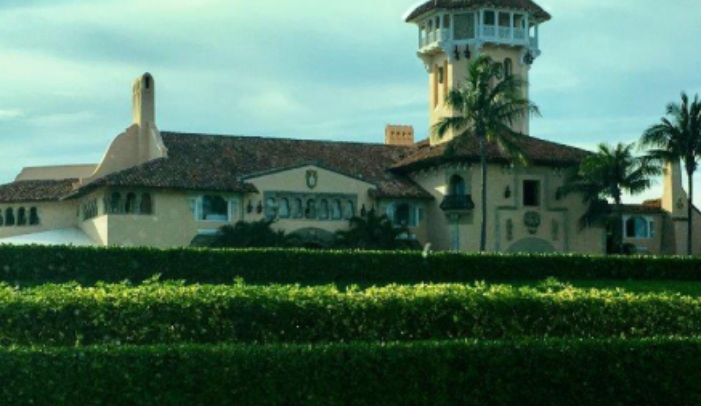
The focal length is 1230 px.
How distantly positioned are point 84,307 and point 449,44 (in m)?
52.3

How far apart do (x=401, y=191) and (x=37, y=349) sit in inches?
1845

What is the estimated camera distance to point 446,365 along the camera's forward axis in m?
19.1

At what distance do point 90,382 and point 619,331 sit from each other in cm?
1075

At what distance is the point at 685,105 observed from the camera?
64706mm

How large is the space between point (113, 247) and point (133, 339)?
2549 cm

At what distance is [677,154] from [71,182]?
32.4 m

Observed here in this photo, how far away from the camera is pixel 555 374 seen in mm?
19430

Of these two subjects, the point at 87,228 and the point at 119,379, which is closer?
the point at 119,379

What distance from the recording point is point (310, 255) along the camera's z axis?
4790 centimetres

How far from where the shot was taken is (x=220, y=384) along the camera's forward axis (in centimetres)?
1823

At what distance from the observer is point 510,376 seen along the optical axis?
1928 centimetres

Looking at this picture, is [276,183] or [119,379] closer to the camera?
[119,379]

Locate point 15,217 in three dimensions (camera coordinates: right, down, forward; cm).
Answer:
(-1747, 75, 6540)

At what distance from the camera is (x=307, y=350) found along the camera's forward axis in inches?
735

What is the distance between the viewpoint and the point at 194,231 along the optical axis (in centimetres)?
5944

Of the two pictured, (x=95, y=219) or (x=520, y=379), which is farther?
(x=95, y=219)

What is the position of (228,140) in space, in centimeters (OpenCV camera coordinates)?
(-647, -333, 6602)

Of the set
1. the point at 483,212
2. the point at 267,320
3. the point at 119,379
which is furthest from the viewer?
the point at 483,212

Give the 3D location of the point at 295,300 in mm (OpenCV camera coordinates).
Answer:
(-943, 1697, 21514)

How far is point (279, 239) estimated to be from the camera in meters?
57.5

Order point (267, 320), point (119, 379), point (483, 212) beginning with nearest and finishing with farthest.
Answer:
point (119, 379) < point (267, 320) < point (483, 212)

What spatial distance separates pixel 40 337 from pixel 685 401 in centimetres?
1073
